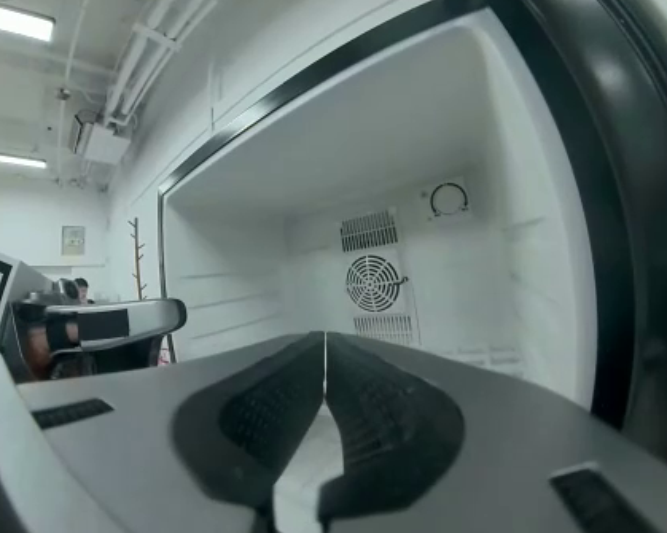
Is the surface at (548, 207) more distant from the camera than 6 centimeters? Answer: Yep
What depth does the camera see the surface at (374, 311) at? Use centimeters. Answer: 34.1
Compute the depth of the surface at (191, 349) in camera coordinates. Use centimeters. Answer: 28.8
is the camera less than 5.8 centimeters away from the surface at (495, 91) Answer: Nope
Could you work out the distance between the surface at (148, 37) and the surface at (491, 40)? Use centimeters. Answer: 216.9
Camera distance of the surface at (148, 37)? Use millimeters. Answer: 924
